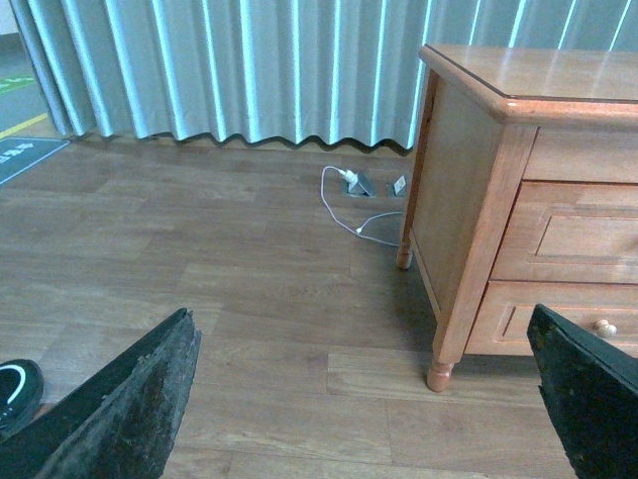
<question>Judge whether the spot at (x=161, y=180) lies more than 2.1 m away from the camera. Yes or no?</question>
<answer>no</answer>
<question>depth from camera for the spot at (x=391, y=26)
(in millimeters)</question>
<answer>1454 mm, roughly.</answer>
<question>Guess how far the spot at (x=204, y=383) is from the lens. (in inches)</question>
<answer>About 28.6 in.</answer>
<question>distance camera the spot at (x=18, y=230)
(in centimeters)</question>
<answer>The camera is 113.0 cm from the spot at (x=18, y=230).</answer>
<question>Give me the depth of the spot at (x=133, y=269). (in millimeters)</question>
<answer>Close to 1001 mm.</answer>
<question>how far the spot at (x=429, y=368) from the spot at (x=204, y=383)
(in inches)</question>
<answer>Close to 16.5 in.</answer>
